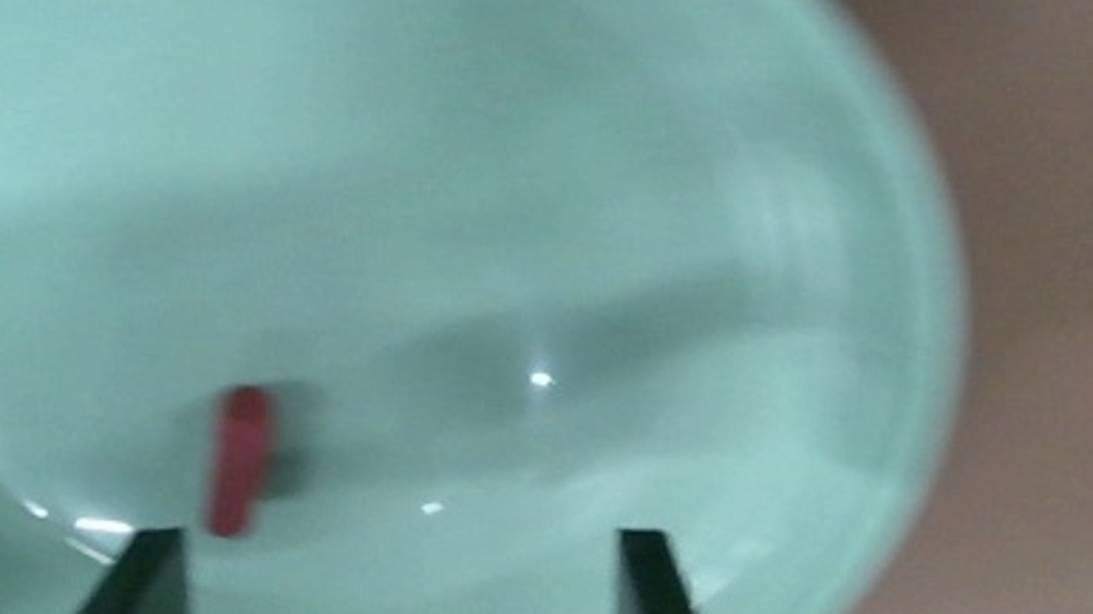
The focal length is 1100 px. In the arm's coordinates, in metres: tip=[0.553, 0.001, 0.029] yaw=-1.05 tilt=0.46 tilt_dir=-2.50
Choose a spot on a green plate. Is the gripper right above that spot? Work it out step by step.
Green plate: pixel (100, 94)
Going straight down, the gripper lands at: (399, 453)
Error right in the image ≈ -0.037 m
Error up in the image ≈ 0.070 m
Image right, in the arm's axes = (cos(yaw), sin(yaw)) = (cos(-1.05), sin(-1.05)) = (0.498, -0.867)
Image up, in the arm's axes = (-sin(yaw), cos(yaw)) = (0.867, 0.498)
Move = error right · image right + error up · image up = -0.037 · (0.498, -0.867) + 0.070 · (0.867, 0.498) = (0.042, 0.067) m
Target = tip + move = (0.553, 0.001) + (0.042, 0.067) = (0.595, 0.068) m
Length of the move = √(0.042² + 0.067²) = 0.079 m
Lined up (within 0.02 m)? 0.079 ≥ 0.02, so no
